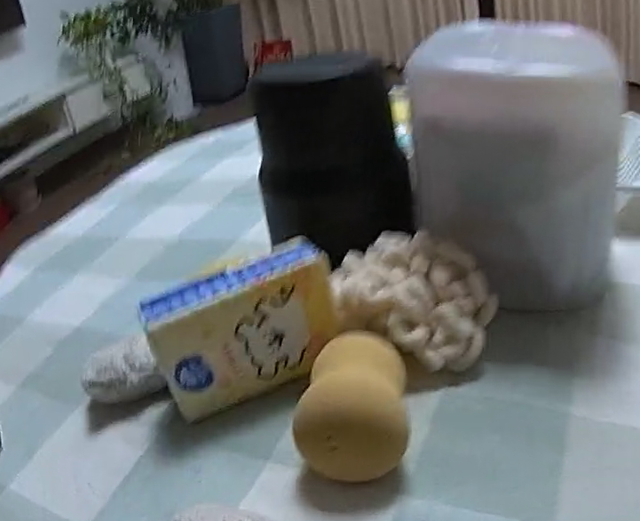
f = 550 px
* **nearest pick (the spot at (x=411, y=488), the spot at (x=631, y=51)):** the spot at (x=411, y=488)
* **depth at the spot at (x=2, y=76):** 77.7 inches
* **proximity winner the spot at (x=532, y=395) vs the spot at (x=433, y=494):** the spot at (x=433, y=494)
